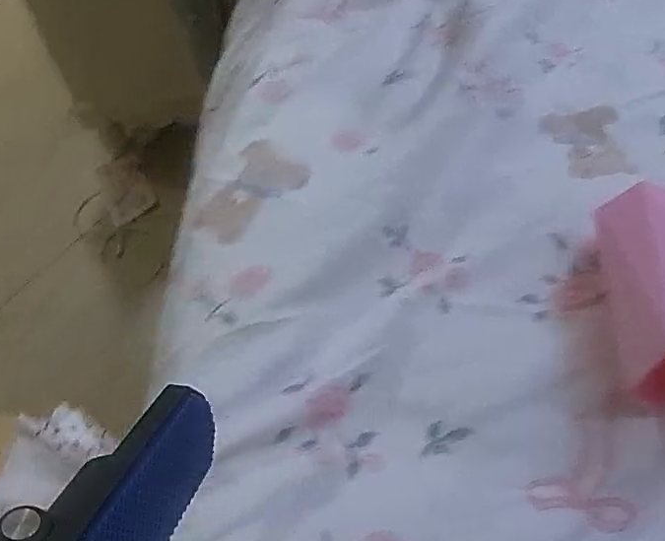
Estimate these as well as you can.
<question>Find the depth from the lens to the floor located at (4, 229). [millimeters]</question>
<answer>~1040 millimeters.</answer>
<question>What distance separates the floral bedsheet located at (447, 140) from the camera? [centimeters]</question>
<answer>~33.6 centimeters.</answer>
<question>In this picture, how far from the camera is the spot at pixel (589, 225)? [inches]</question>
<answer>~11.9 inches.</answer>
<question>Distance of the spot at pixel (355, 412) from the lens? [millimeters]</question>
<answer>~260 millimeters.</answer>
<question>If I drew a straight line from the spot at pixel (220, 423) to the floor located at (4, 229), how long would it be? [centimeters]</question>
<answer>~99.4 centimeters.</answer>
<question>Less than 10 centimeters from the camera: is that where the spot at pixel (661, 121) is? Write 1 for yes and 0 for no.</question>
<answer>0</answer>
